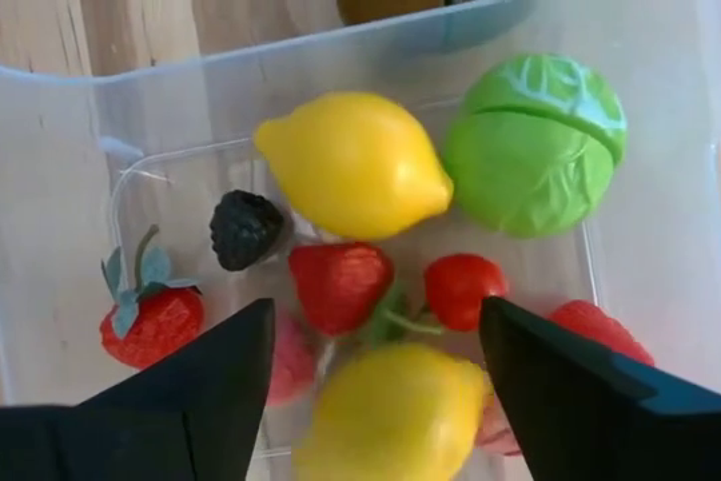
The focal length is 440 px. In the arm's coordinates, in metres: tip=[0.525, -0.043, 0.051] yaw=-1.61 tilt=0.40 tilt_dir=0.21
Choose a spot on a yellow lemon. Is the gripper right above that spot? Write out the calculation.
Yellow lemon: pixel (390, 413)
Where the gripper would land: (383, 303)
Error right in the picture ≈ 0.002 m
Error up in the picture ≈ -0.028 m
Picture right, in the arm's axes = (cos(yaw), sin(yaw)) = (cos(-1.61), sin(-1.61)) = (-0.039, -0.999)
Picture up, in the arm's axes = (-sin(yaw), cos(yaw)) = (0.999, -0.039)
Move = error right × picture right + error up × picture up = 0.002 × (-0.039, -0.999) + (-0.028) × (0.999, -0.039) = (-0.028, -0.001) m
New position = tip + move = (0.525, -0.043) + (-0.028, -0.001) = (0.497, -0.044) m
Distance to move = √((-0.028)² + (-0.001)²) = 0.028 m
Lined up (within 0.02 m)? 0.028 ≥ 0.02, so no
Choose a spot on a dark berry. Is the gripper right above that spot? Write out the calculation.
Dark berry: pixel (247, 227)
Where the gripper would land: (383, 303)
Error right in the picture ≈ -0.044 m
Error up in the picture ≈ 0.024 m
Picture right, in the arm's axes = (cos(yaw), sin(yaw)) = (cos(-1.61), sin(-1.61)) = (-0.039, -0.999)
Picture up, in the arm's axes = (-sin(yaw), cos(yaw)) = (0.999, -0.039)
Move = error right × picture right + error up × picture up = -0.044 × (-0.039, -0.999) + 0.024 × (0.999, -0.039) = (0.026, 0.043) m
New position = tip + move = (0.525, -0.043) + (0.026, 0.043) = (0.551, 0.000) m
Distance to move = √(0.026² + 0.043²) = 0.050 m
Lined up (within 0.02 m)? 0.050 ≥ 0.02, so no
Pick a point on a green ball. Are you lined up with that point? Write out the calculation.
Green ball: pixel (537, 127)
Where the gripper would land: (383, 303)
Error right in the picture ≈ 0.041 m
Error up in the picture ≈ 0.049 m
Picture right, in the arm's axes = (cos(yaw), sin(yaw)) = (cos(-1.61), sin(-1.61)) = (-0.039, -0.999)
Picture up, in the arm's axes = (-sin(yaw), cos(yaw)) = (0.999, -0.039)
Move = error right × picture right + error up × picture up = 0.041 × (-0.039, -0.999) + 0.049 × (0.999, -0.039) = (0.047, -0.043) m
New position = tip + move = (0.525, -0.043) + (0.047, -0.043) = (0.572, -0.086) m
Distance to move = √(0.047² + (-0.043)²) = 0.064 m
Lined up (within 0.02 m)? 0.064 ≥ 0.02, so no
